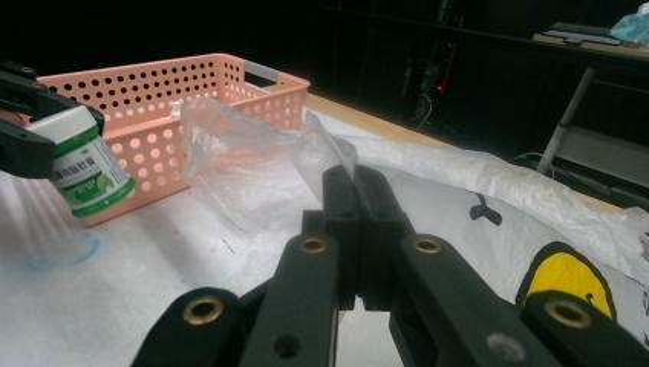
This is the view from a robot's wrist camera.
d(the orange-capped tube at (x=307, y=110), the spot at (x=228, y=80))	Not in view
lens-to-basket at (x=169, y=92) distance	50.1cm
